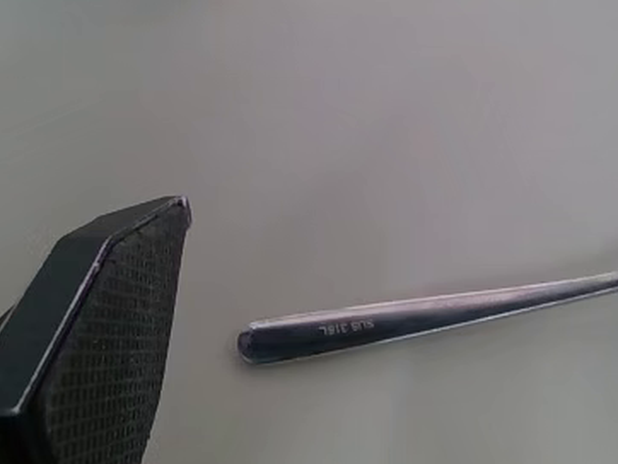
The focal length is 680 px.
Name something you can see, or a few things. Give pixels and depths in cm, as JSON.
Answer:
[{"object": "spoon", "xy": [460, 307], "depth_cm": 17.3}]

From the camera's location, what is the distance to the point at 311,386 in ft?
0.53

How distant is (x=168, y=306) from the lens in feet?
0.30

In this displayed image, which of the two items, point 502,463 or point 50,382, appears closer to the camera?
point 50,382

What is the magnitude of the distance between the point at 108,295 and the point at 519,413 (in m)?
0.12

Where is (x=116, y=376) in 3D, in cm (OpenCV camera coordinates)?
(-2.1, 1.5, 7.5)

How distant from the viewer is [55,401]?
2.44 inches

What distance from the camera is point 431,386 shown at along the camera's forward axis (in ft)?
0.53

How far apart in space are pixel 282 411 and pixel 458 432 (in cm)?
4.0

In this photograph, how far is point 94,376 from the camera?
69 millimetres

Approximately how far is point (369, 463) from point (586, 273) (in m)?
0.07

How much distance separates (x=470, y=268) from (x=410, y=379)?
35 millimetres

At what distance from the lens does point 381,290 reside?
6.92 inches

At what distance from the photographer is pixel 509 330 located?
0.555 feet

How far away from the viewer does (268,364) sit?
0.541ft

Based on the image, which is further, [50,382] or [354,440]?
[354,440]

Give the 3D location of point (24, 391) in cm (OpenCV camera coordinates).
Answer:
(-2.4, 1.4, 5.9)
